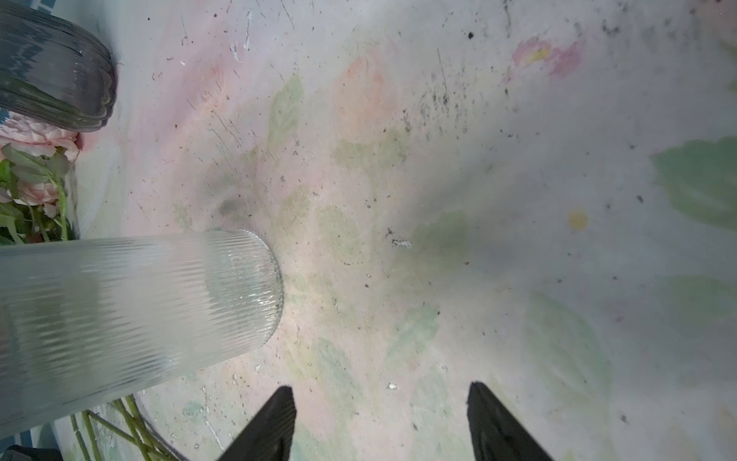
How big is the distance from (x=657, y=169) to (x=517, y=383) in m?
0.101

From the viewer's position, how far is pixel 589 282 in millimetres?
113

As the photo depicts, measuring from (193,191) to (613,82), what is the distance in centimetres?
29.2

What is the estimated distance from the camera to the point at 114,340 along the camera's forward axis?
0.128 m

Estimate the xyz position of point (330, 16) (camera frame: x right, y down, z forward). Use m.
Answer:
(-0.024, -0.126, 0.177)

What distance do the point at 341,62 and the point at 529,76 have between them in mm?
107

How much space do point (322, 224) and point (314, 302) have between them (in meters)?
0.050

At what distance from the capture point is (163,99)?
268mm

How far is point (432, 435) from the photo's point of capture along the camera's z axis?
144 mm

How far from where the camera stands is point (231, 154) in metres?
0.222

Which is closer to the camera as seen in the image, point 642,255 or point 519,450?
point 519,450

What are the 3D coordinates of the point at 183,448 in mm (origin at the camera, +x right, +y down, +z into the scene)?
(-177, 194, 257)

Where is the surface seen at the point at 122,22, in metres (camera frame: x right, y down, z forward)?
(-0.266, -0.209, 0.306)

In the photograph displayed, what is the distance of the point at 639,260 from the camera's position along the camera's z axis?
0.106m

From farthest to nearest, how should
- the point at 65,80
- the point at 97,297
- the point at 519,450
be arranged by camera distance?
the point at 65,80
the point at 97,297
the point at 519,450

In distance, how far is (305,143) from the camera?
18.7 centimetres

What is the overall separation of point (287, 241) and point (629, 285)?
0.186 m

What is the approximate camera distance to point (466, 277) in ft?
0.449

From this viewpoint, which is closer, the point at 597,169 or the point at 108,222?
the point at 597,169

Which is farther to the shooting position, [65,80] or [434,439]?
[65,80]

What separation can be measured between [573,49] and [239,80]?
0.216m

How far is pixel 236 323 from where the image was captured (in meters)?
0.170

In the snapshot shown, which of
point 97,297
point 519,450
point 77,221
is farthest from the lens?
point 77,221
